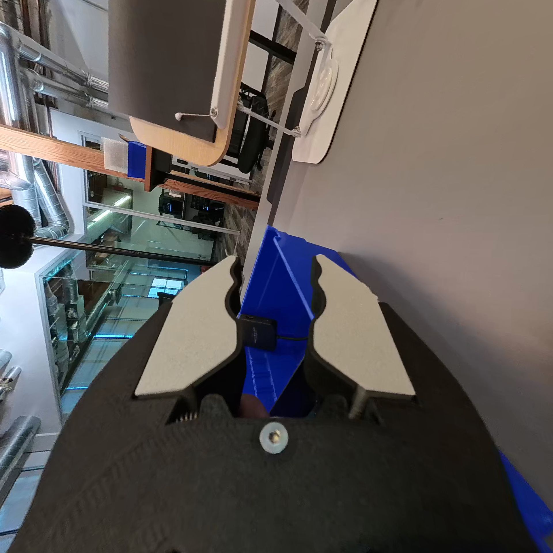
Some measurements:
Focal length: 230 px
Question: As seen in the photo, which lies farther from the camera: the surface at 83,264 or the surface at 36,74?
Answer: The surface at 83,264

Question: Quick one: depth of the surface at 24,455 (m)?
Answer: 3.57 m

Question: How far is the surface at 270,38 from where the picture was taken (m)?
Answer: 3.65 m

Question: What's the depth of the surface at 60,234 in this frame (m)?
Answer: 3.05 m

